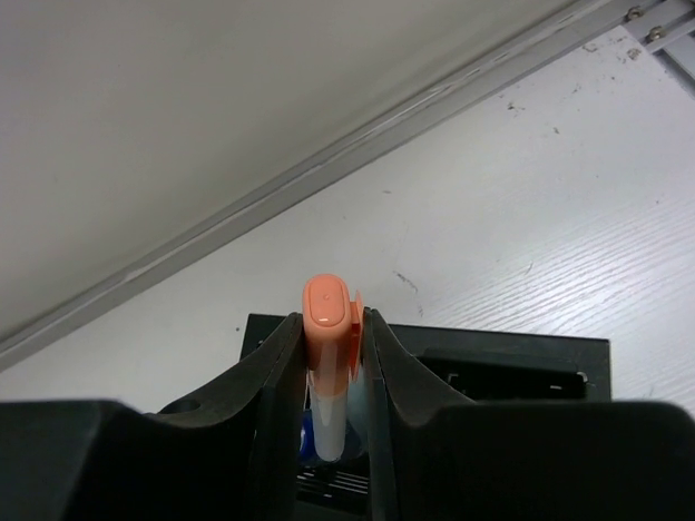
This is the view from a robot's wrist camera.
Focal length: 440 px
Operator: Estimate depth: point (x=597, y=341). In cm, please. Round it. Write numbers in words.
Robot: Nineteen centimetres.
Operator: What's the range from the camera to point (x=630, y=257)? In cm, please. Round it. Write numbers in words.
Robot: Thirty-one centimetres.
Operator: How far is point (x=678, y=91) from me, looking through this camera? In cm, please. Round it. Write numbers in words.
Robot: Thirty-four centimetres.
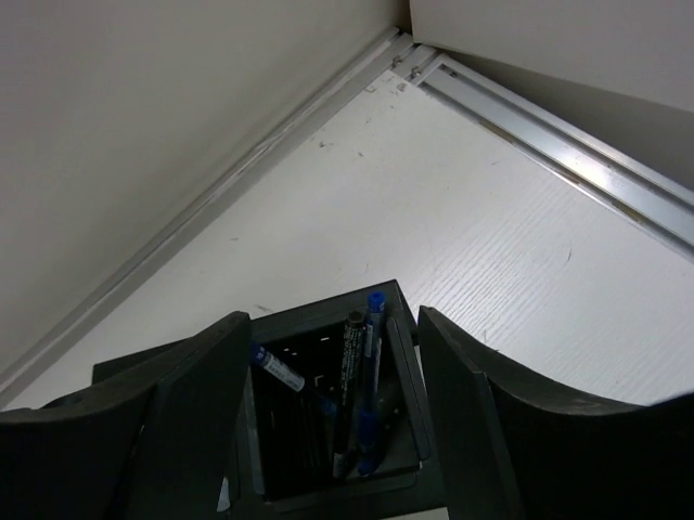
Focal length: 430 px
Operator: Estimate depth: point (x=320, y=181). In cm, please. Round it. Write numbers in words.
Robot: Forty-two centimetres.
Operator: What's the range from the camera to point (x=113, y=180)? In cm, please. Round it. Write numbers in words.
Robot: Thirty-nine centimetres.
Operator: How far is point (x=652, y=348) from me, looking through this camera? In cm, please. Round it. Write numbers in words.
Robot: Thirty centimetres.
